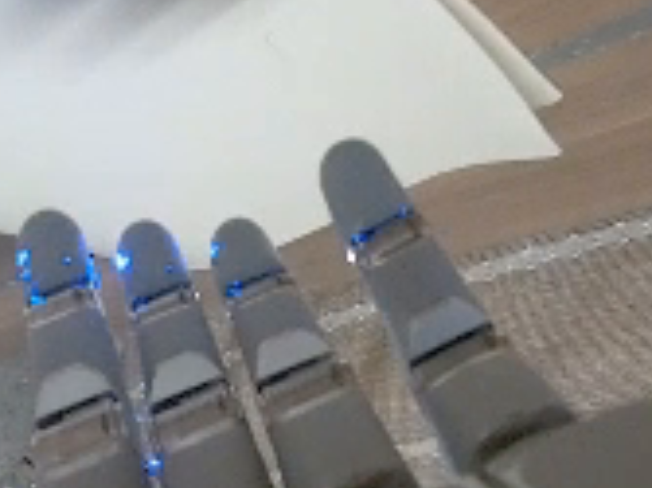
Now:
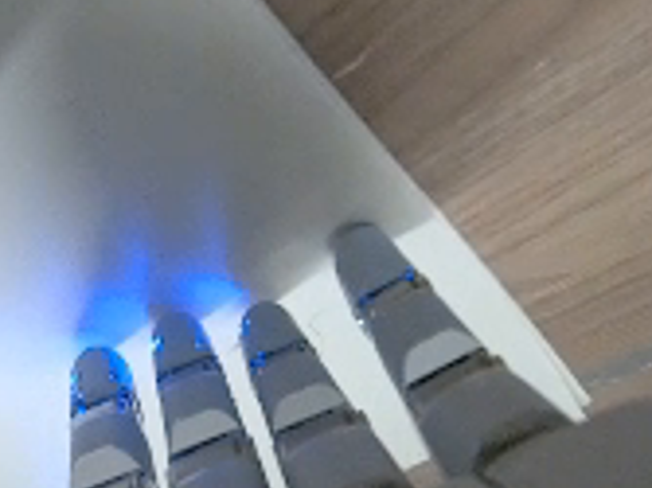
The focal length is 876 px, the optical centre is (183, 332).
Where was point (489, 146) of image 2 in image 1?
out of view
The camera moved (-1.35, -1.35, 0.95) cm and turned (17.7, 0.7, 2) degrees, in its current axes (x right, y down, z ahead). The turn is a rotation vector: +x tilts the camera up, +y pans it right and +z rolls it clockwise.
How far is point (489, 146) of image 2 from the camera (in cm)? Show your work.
Same point in image 1: out of view, so can't triangulate
Estimated depth ≈ 17.6 cm
